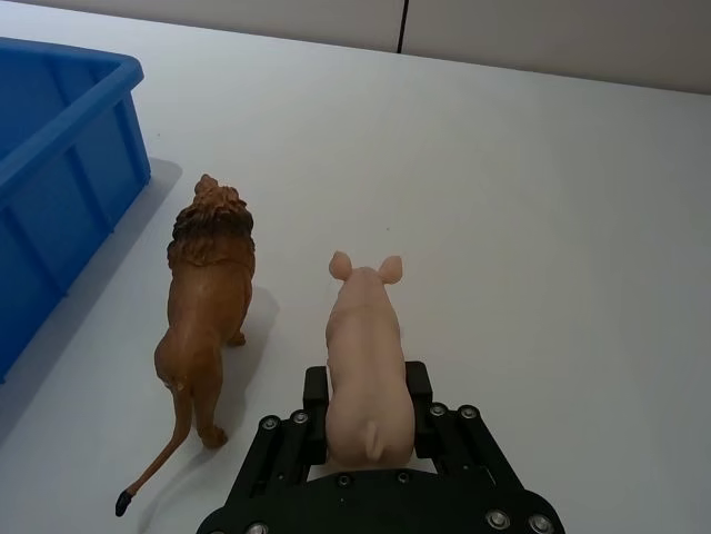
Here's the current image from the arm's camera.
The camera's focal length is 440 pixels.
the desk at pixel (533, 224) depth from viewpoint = 0.288 m
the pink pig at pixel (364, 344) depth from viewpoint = 0.156 m
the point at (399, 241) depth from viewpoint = 0.266 m
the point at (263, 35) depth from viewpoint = 0.475 m
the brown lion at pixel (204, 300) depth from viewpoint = 0.156 m
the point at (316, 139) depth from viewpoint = 0.337 m
